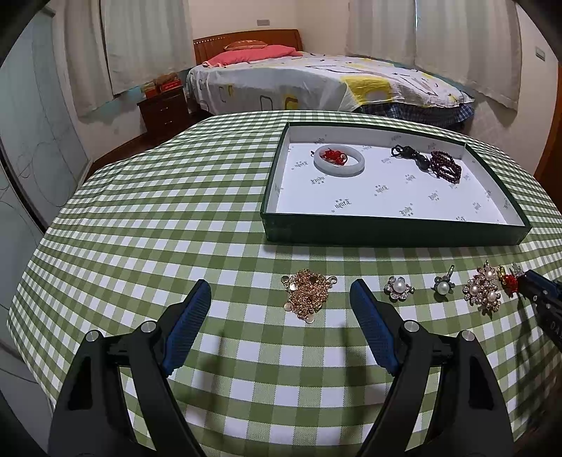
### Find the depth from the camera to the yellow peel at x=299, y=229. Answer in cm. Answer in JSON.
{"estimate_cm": null}

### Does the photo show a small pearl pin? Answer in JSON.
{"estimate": true}

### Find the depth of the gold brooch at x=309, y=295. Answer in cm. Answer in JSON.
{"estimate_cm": 15.5}

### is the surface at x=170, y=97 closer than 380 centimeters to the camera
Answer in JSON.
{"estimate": true}

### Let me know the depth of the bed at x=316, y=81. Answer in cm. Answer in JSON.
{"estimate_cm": 53.8}

